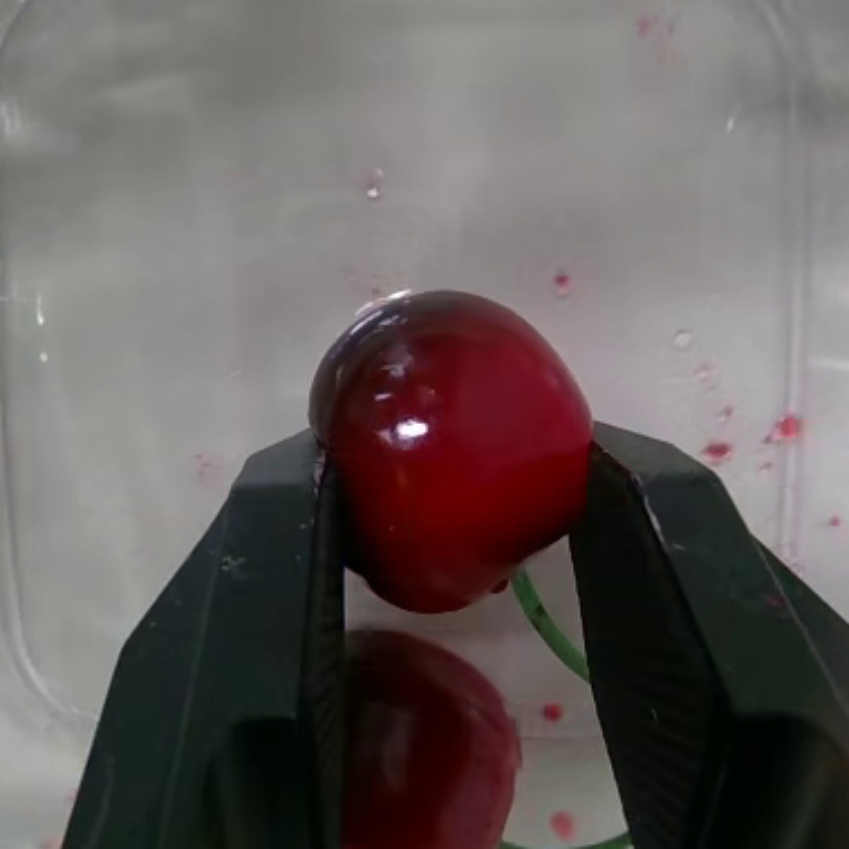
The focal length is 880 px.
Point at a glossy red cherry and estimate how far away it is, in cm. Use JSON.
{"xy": [449, 413], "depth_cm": 8.2}
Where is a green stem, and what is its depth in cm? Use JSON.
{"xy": [534, 608], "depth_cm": 10.6}
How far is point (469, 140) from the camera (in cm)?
10.5
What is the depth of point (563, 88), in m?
0.104
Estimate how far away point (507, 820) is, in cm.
10.2
